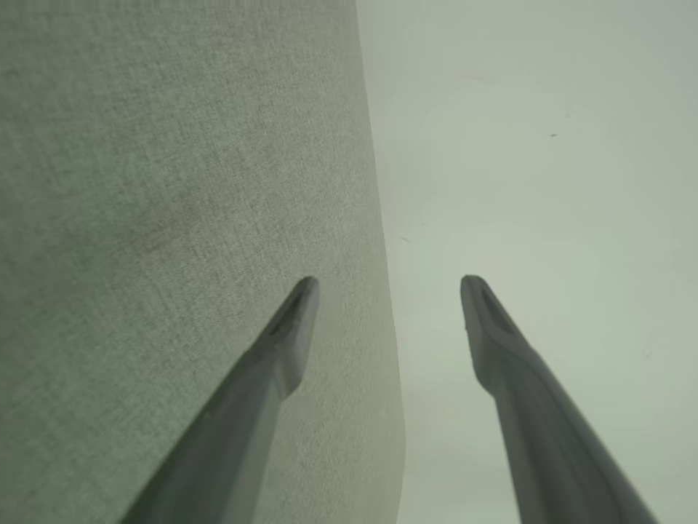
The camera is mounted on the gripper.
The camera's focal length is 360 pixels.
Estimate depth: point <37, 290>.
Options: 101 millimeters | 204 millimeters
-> 101 millimeters
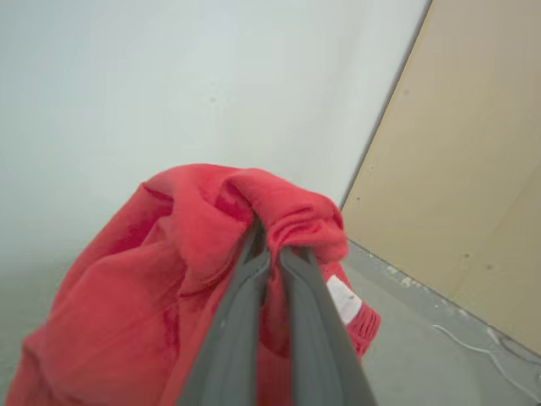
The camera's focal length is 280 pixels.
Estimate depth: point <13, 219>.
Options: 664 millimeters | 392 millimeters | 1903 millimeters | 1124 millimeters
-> 392 millimeters
